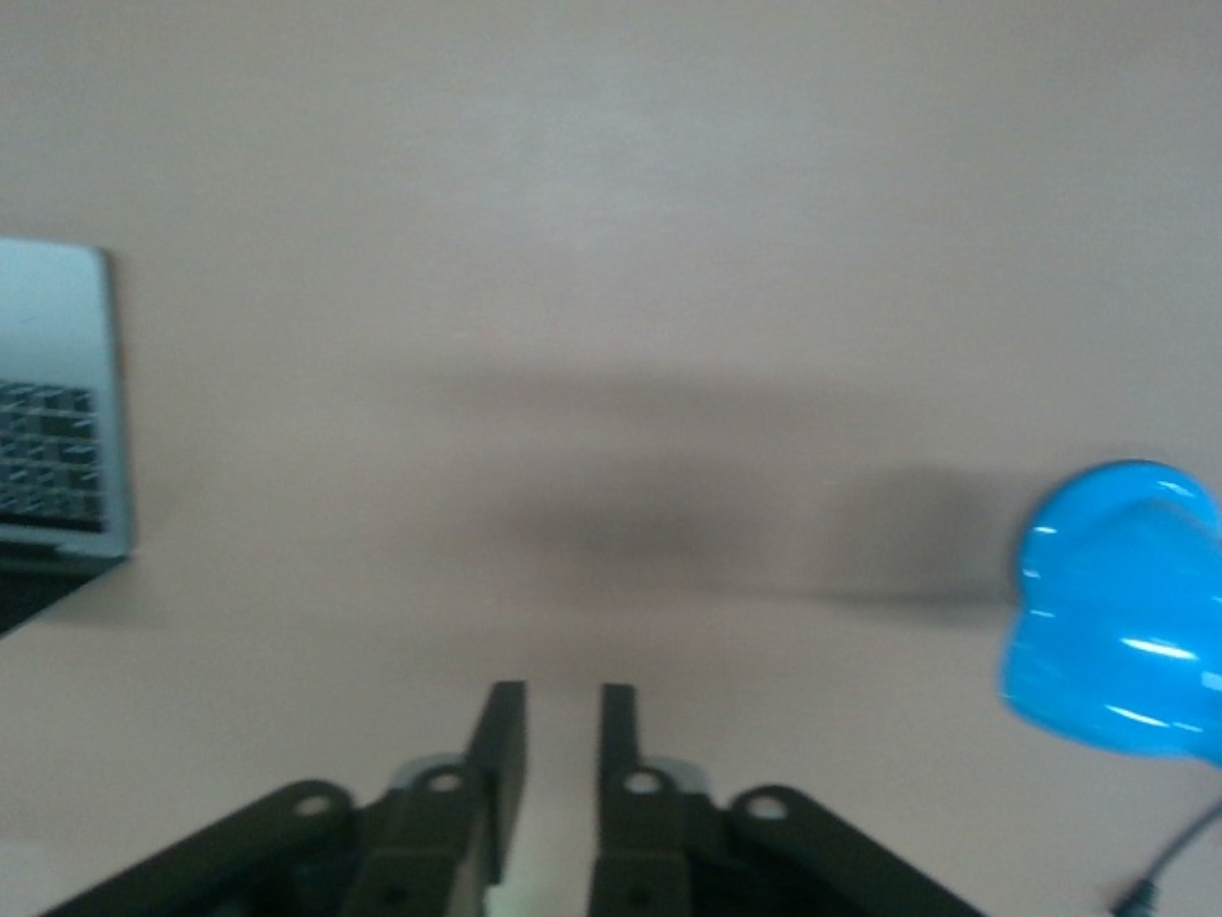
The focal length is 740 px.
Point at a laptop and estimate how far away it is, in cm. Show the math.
Pixel: (65, 497)
Edge pixels: (65, 245), (65, 593)
Span in pixels = 593 - 245 = 348 px
Real span ≈ 22.5 cm
Depth = focal length · real span / span in pixels = 740 · 22.5 / 348 = 47.8 cm
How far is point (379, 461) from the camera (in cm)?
50.7
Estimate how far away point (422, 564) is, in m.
0.527
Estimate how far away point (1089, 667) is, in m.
0.291
